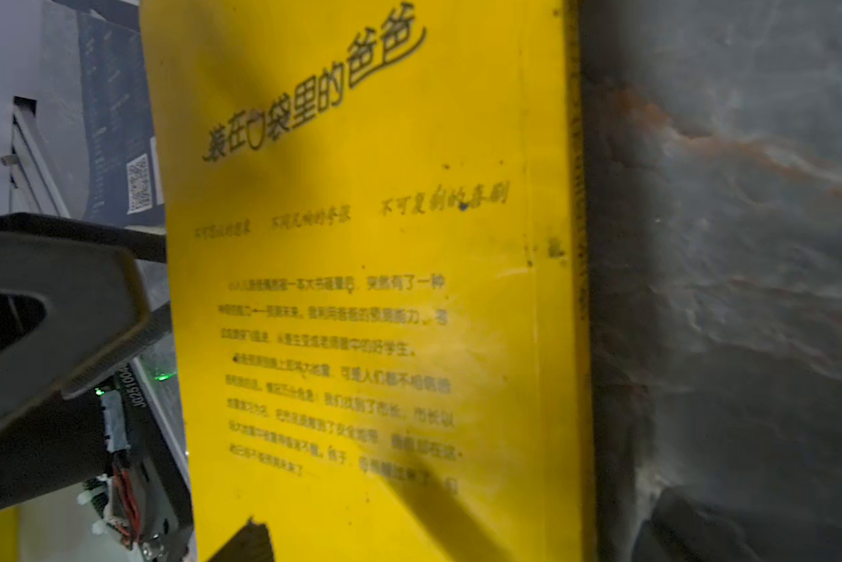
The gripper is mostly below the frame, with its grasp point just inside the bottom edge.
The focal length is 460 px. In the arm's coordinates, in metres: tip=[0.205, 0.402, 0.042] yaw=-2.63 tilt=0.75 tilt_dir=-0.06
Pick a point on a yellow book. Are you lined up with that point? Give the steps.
Yellow book: at (363, 61)
Where the gripper would land if lowered straight down: (471, 528)
Offset right in the image ≈ -0.028 m
Offset up in the image ≈ 0.099 m
Image right, in the arm's axes = (cos(yaw), sin(yaw)) = (cos(-2.63), sin(-2.63)) = (-0.872, -0.490)
Image up, in the arm's axes = (-sin(yaw), cos(yaw)) = (0.490, -0.872)
Move = offset right * image right + offset up * image up = -0.028 * (-0.872, -0.490) + 0.099 * (0.490, -0.872) = (0.073, -0.073) m
Target = tip + move = (0.205, 0.402) + (0.073, -0.073) = (0.278, 0.329) m
Distance to move = sqrt(0.073^2 + (-0.073)^2) = 0.103 m
Lined up (within 0.02 m)? 0.103 >= 0.02, so no
